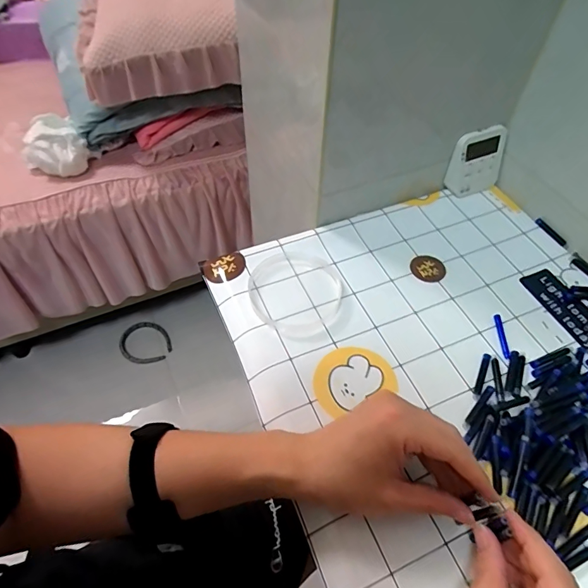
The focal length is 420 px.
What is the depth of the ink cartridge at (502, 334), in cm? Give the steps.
Endpoints: (496, 314), (508, 360)
Physical size ≈ 4.9 cm
Size in the image = √((508 − 496)² + (360 − 314)²) = 48 px
Depth = focal length × physical size / size in the image = 420 × 4.9 / 48 = 42.9 cm
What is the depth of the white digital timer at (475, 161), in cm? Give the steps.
Endpoints: (488, 128), (467, 195)
Physical size ≈ 9.3 cm
Size in the image = √((488 − 467)² + (195 − 128)²) = 70 px
Depth = focal length × physical size / size in the image = 420 × 9.3 / 70 = 55.8 cm
